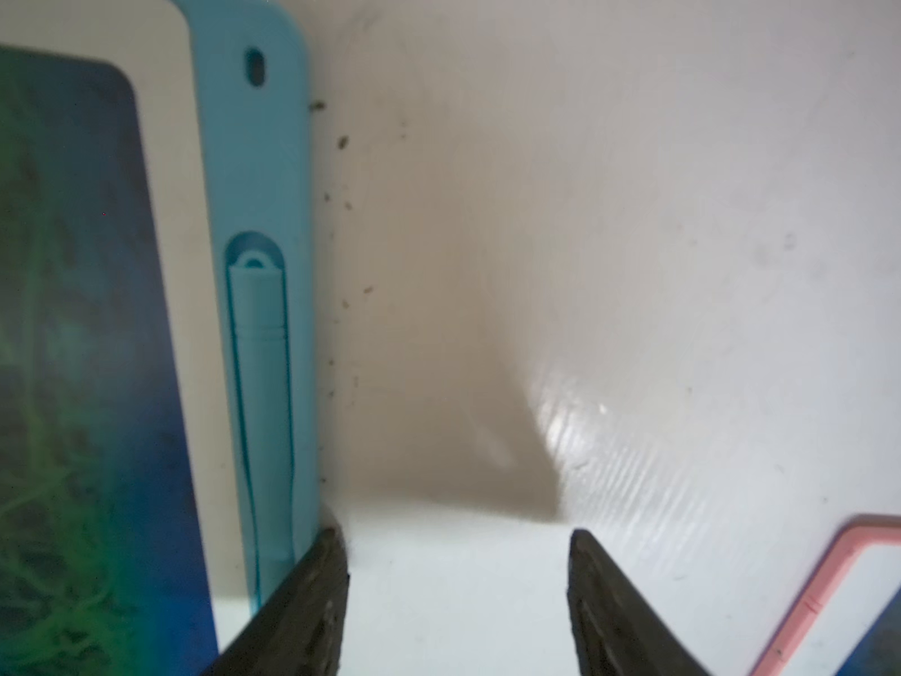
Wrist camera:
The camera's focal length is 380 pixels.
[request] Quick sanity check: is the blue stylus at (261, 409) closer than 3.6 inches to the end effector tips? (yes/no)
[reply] yes
